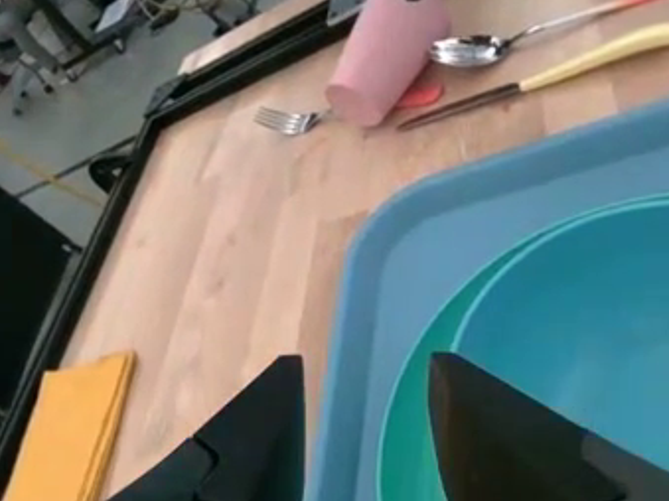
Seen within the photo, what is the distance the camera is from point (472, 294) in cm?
35.2

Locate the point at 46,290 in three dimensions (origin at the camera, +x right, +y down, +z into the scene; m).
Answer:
(-1.241, 0.175, 2.677)

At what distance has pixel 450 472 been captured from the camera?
94mm

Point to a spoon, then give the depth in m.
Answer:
[555, 22], 0.512 m

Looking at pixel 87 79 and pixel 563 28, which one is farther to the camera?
pixel 87 79

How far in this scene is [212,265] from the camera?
1.894ft

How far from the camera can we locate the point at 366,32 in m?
0.533

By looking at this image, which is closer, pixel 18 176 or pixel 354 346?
pixel 354 346

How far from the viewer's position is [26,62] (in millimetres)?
4835

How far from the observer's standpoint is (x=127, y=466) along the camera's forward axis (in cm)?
47.2

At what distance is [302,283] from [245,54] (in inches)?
16.69

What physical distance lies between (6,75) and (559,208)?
17.760ft

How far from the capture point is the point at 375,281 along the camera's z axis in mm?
438

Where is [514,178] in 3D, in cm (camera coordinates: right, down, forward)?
(11.6, -4.7, 42.3)

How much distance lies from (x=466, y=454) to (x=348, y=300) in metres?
0.330

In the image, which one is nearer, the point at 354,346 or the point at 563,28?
the point at 354,346

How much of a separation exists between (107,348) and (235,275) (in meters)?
0.152

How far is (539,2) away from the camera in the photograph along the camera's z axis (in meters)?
0.548
